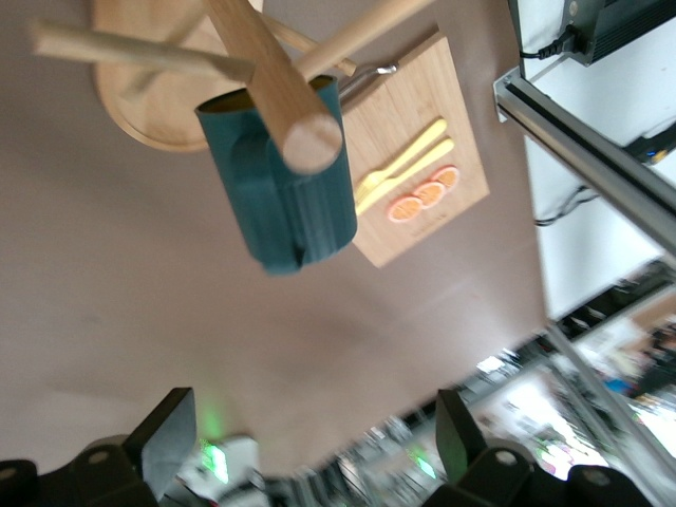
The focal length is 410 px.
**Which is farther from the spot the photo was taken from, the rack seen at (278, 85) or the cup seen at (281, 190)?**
cup

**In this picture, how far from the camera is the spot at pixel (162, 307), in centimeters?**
62.5

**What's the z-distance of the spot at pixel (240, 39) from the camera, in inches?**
7.5

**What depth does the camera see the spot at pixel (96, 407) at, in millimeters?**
749

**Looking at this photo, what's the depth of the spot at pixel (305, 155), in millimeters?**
156

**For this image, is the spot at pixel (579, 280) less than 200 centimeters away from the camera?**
yes

